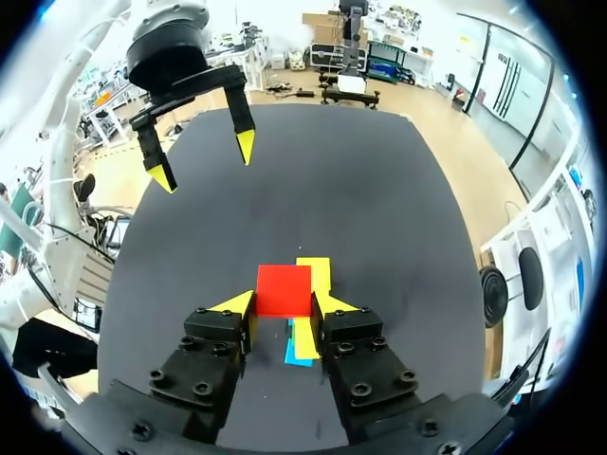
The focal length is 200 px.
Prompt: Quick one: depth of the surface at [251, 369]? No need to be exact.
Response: 0.19 m

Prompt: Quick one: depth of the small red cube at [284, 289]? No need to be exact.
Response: 0.10 m

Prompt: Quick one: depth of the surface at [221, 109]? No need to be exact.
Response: 0.52 m

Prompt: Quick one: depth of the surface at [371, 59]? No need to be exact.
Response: 2.41 m

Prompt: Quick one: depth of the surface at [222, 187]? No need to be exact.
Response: 0.35 m

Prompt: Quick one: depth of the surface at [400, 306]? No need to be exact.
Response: 0.23 m

